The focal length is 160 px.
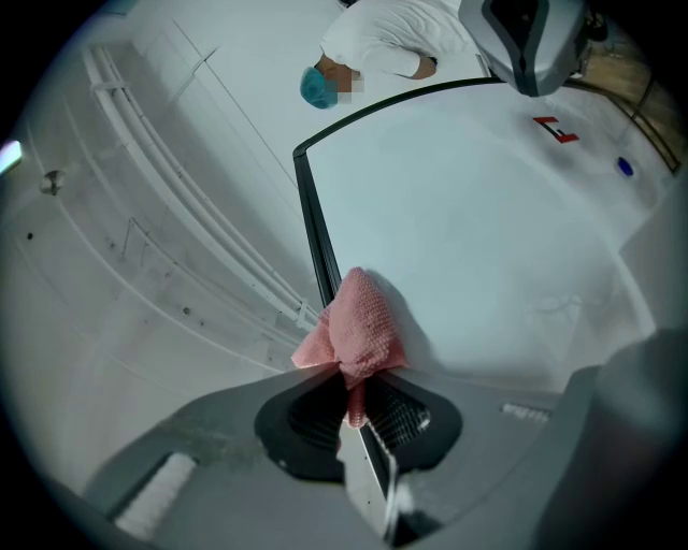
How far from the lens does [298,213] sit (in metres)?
1.40

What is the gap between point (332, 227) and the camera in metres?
0.13

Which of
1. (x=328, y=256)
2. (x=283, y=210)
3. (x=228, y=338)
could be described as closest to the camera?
(x=328, y=256)

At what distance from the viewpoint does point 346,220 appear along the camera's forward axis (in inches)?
5.06

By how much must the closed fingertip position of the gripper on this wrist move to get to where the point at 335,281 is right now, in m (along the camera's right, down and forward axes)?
(-0.017, -0.052, 0.011)

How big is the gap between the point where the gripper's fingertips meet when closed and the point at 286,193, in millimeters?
1506

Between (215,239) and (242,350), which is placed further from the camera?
(242,350)

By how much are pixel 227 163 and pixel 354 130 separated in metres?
1.59

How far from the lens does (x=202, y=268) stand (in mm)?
1504

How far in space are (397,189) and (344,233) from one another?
57mm

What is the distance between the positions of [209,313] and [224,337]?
34.3cm

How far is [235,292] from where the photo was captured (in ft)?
6.04

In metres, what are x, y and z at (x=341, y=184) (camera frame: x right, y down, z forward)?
(-0.006, -0.087, 0.135)

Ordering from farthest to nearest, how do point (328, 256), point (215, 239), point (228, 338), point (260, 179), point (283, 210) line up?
point (228, 338) → point (283, 210) → point (260, 179) → point (215, 239) → point (328, 256)

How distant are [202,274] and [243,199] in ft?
3.50

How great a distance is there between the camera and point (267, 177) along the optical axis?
1.15 metres

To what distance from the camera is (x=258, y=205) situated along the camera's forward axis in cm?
132.1

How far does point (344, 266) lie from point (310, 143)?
15.8 cm

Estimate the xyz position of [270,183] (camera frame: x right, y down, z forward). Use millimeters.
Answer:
(-655, -824, 1187)

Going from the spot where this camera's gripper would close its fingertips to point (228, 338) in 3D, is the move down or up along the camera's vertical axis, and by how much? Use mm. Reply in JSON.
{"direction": "down", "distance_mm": 666}

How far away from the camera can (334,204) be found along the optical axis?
0.13 metres

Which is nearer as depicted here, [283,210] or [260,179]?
[260,179]

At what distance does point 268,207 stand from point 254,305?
52.75 inches

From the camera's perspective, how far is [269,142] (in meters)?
0.96

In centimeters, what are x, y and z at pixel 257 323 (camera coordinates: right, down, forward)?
(-95.0, 46.8, 155.8)

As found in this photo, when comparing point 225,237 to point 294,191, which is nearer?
point 225,237
